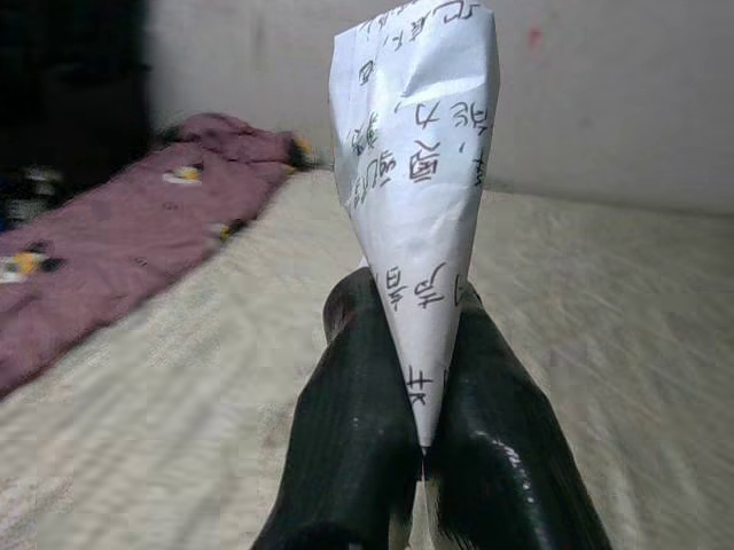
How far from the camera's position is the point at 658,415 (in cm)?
59.8

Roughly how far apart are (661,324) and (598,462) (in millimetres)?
351

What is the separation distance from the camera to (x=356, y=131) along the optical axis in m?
0.085

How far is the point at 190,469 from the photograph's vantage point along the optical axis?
509mm

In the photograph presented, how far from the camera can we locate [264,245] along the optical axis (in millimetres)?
960

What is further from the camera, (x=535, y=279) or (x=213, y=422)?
(x=535, y=279)

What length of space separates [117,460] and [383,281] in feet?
1.863

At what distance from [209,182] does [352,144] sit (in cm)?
115.8

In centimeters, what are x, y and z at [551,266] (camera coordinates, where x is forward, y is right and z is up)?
(91.8, 36.6, 1.0)

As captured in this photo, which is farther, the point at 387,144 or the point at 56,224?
the point at 56,224

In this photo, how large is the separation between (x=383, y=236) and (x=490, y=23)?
34 mm

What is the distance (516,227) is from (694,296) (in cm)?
36.8

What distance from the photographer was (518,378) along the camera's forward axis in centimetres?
6.1

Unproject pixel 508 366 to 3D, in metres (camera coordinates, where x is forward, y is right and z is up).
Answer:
(0.062, 0.019, -0.013)

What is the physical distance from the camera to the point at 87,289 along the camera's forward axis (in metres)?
0.772

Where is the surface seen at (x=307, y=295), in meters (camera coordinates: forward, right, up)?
(0.810, -0.099, -0.041)

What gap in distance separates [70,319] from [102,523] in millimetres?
354

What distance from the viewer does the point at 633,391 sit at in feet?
2.076

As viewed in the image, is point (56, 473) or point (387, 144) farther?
point (56, 473)

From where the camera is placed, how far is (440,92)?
0.068 meters

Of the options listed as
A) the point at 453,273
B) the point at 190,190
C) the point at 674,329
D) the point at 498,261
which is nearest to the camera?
the point at 453,273

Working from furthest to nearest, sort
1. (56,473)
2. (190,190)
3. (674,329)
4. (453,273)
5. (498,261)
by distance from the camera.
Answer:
(190,190) > (498,261) > (674,329) > (56,473) > (453,273)

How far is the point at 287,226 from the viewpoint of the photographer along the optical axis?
1044 millimetres
